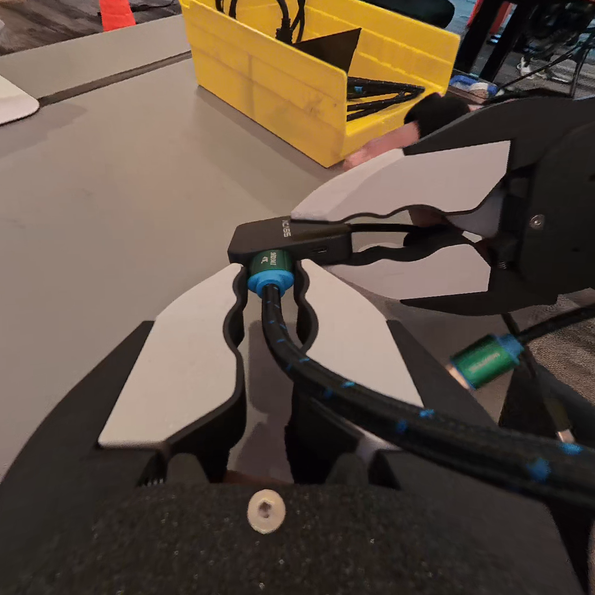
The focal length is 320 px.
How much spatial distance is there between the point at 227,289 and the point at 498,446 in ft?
0.266

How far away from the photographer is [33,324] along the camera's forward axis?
0.695 feet

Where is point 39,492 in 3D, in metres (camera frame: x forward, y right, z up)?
(0.052, -0.045, -0.034)

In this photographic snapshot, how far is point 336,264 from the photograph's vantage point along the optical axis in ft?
0.511

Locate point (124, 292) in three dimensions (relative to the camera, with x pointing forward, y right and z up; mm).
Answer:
(238, -137, 4)

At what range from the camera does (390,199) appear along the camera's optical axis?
143 millimetres

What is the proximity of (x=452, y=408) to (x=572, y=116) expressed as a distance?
0.130 metres

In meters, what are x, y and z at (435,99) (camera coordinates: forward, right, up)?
(0.149, 0.062, 0.091)

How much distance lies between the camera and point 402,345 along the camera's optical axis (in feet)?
0.291

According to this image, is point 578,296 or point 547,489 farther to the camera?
point 578,296

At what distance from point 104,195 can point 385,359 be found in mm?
323

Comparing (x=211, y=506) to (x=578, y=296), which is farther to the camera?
(x=578, y=296)

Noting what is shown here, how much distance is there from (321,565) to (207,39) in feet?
1.661

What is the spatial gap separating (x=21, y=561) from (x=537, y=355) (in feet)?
4.449

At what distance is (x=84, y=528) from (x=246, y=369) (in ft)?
0.574

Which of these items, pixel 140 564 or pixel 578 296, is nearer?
pixel 140 564

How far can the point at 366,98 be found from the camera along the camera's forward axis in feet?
1.542

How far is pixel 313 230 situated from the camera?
0.492 feet

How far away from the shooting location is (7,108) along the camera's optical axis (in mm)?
349

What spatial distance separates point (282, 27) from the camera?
0.365 meters

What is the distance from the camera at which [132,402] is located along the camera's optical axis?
6.8 cm
